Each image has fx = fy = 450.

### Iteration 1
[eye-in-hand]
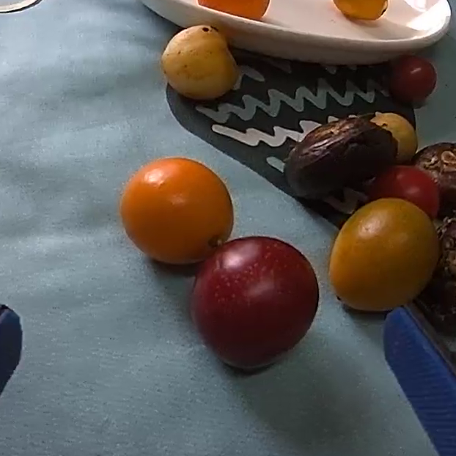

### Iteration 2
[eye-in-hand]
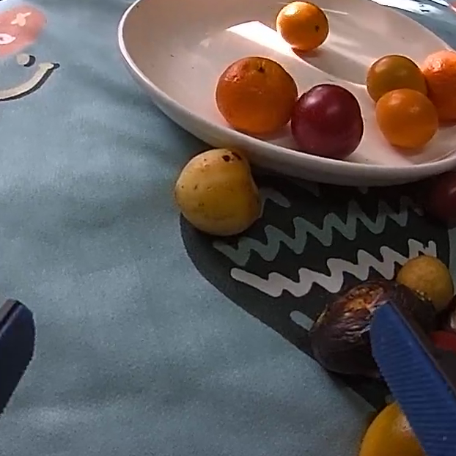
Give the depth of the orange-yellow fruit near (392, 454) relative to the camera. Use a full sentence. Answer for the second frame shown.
The z-distance from the camera to the orange-yellow fruit near (392, 454) is 0.111 m.
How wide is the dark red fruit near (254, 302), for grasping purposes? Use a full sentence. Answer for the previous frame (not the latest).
The physical width of the dark red fruit near (254, 302) comes out to 0.038 m.
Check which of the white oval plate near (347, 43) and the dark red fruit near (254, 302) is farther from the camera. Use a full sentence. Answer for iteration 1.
Measured from the camera, the farther of the white oval plate near (347, 43) and the dark red fruit near (254, 302) is the white oval plate.
